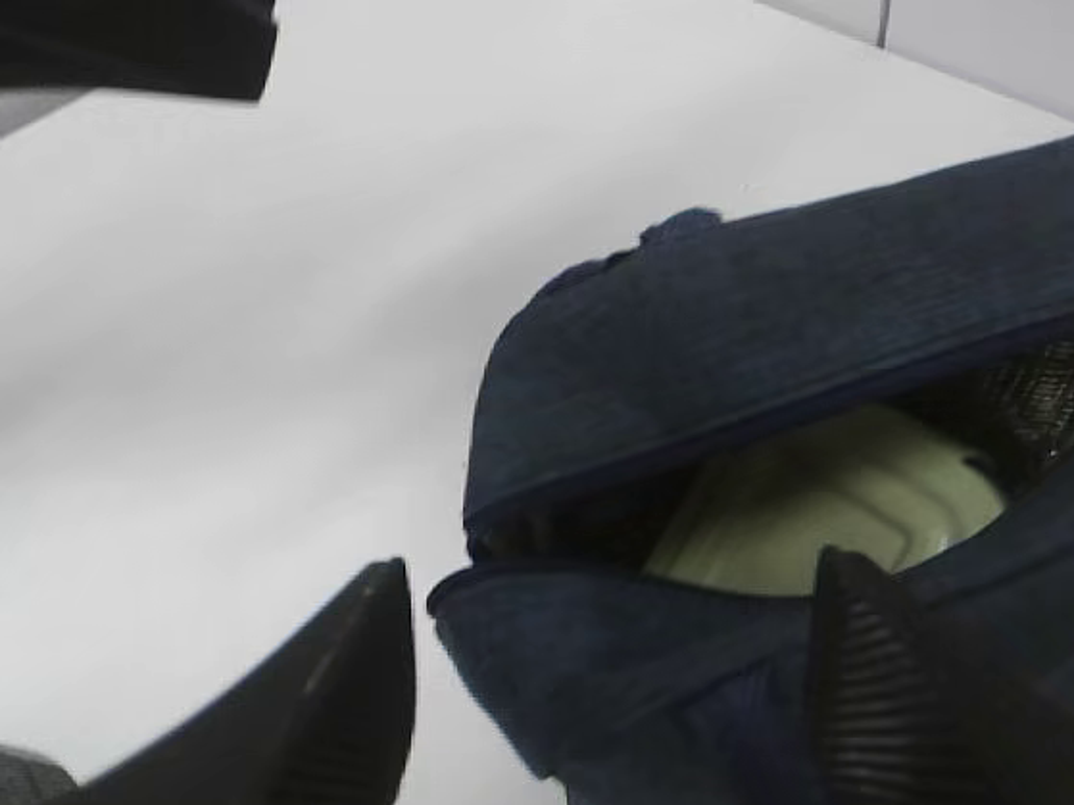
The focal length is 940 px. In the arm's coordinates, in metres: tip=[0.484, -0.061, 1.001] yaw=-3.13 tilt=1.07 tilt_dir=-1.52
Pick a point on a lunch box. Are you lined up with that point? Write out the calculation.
Lunch box: pixel (829, 502)
Spot straight below the gripper: (632, 750)
Gap right in the image ≈ 0.051 m
Gap up in the image ≈ 0.078 m
Image right, in the arm's axes = (cos(yaw), sin(yaw)) = (cos(-3.13), sin(-3.13)) = (-1.000, -0.012)
Image up, in the arm's axes = (-sin(yaw), cos(yaw)) = (0.012, -1.000)
Move = gap right × image right + gap up × image up = 0.051 × (-1.000, -0.012) + 0.078 × (0.012, -1.000) = (-0.050, -0.079) m
Target = tip + move = (0.484, -0.061) + (-0.050, -0.079) = (0.434, -0.140) m
Length of the move = √((-0.050)² + (-0.079)²) = 0.093 m
Lined up (within 0.02 m)? 0.093 ≥ 0.02, so no
